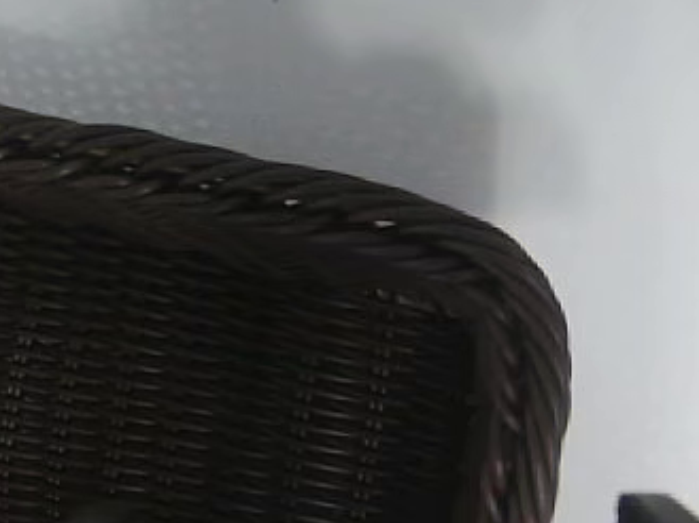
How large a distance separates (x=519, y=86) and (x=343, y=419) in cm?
10.7

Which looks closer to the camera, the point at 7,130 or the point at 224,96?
the point at 7,130

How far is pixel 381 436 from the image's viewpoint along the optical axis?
0.310 meters

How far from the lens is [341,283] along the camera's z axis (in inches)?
12.28

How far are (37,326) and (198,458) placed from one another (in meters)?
0.068

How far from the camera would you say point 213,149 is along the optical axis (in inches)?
9.16

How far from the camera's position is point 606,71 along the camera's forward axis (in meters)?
0.301

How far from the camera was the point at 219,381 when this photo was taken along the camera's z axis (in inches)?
12.77

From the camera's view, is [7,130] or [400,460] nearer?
[7,130]

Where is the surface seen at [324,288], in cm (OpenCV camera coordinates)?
(-0.7, 0.8, 31.7)

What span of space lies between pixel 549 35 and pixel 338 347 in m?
0.106

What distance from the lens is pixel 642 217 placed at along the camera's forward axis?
29.7cm

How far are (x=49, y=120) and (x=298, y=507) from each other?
13.5cm

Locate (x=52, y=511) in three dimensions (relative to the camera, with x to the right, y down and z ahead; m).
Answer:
(-0.093, 0.078, 0.339)

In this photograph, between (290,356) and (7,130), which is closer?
(7,130)

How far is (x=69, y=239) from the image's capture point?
0.340 metres

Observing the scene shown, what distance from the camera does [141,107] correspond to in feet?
1.109

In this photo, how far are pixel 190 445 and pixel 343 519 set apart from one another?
2.04 inches

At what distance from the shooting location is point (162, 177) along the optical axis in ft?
0.759

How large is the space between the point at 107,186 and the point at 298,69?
10.3 centimetres

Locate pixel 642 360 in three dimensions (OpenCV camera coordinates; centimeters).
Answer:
(8.0, 2.7, 29.5)
